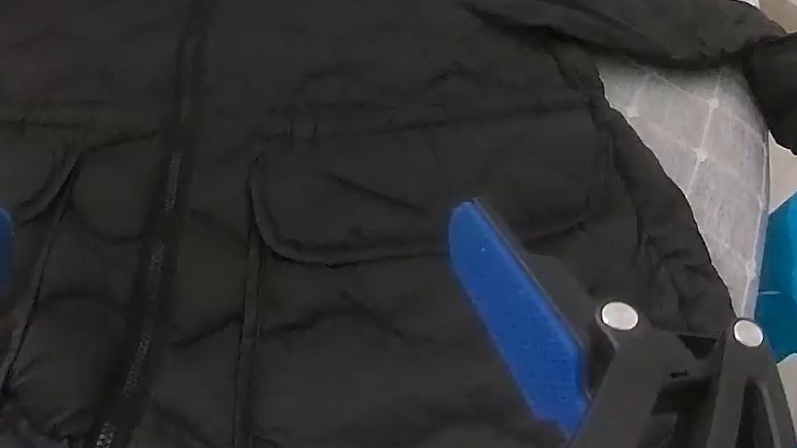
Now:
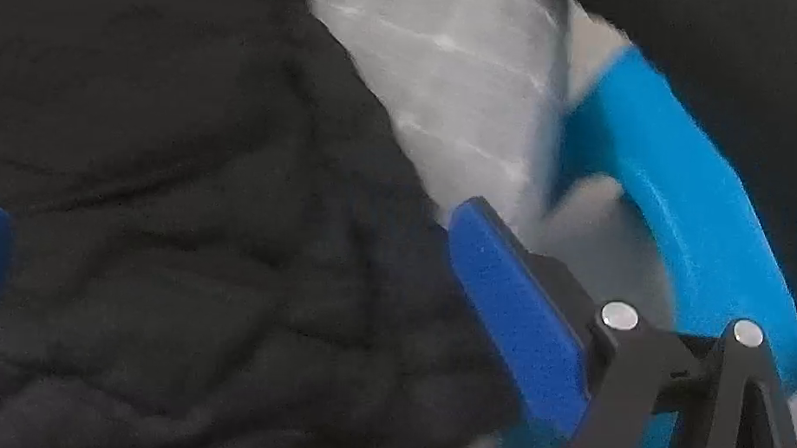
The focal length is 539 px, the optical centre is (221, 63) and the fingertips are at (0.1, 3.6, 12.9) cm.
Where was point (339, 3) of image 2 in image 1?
[621, 102]
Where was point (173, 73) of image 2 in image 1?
[524, 139]
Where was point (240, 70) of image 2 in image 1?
[584, 149]
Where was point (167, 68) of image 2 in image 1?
[517, 134]
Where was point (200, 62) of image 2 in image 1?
[546, 135]
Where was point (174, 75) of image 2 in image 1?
[526, 142]
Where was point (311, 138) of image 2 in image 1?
[639, 218]
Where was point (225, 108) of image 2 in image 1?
[579, 182]
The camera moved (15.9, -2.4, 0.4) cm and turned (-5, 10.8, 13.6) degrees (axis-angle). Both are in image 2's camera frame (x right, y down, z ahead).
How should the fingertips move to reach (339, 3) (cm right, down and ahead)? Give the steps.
In image 1: (621, 102)
Lens distortion: too large to triangulate
Depth ≈ 37.2 cm
Right of the camera ≈ 8.3 cm
Down from the camera ≈ -4.3 cm
Offset = (right, down, depth) - fingertips = (8.3, -4.3, 37.2) - (0.1, 3.6, 12.9) = (8.2, -7.9, 24.3) cm
Would closing now pinch that exact spot? no
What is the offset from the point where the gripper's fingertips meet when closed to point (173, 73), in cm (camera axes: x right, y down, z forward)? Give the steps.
In image 1: (524, 139)
Lens distortion: too large to triangulate
Depth ≈ 31.6 cm
Right of the camera = (x - centre x) * depth / focal length = (173 - 221) * 31.6 / 539 = -2.8 cm
Down from the camera = (y - centre y) * depth / focal length = (73 - 63) * 31.6 / 539 = 0.6 cm
Offset = (right, down, depth) - fingertips = (-2.8, 0.6, 31.6) - (0.1, 3.6, 12.9) = (-2.9, -3.0, 18.7) cm
Would closing now pinch that exact spot? no
